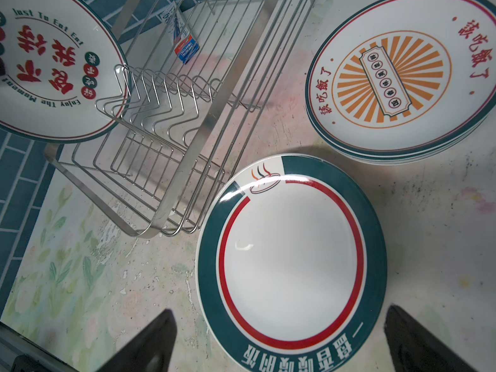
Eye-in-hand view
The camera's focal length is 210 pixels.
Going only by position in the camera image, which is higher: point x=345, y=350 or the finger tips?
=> The finger tips are higher in the camera image.
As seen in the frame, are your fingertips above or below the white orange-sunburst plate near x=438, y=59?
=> In the frame, the fingertips are below the white orange-sunburst plate near x=438, y=59.
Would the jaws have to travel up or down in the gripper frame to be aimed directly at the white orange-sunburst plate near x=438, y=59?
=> To aim directly at the white orange-sunburst plate near x=438, y=59, the end effector must shift, in its own frame, up.
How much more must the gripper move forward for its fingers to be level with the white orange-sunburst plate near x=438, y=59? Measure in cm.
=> 18.2 centimetres in the pointing direction.
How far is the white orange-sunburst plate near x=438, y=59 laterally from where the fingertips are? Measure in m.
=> Roughly 0.160 metres to the right for the white orange-sunburst plate near x=438, y=59.
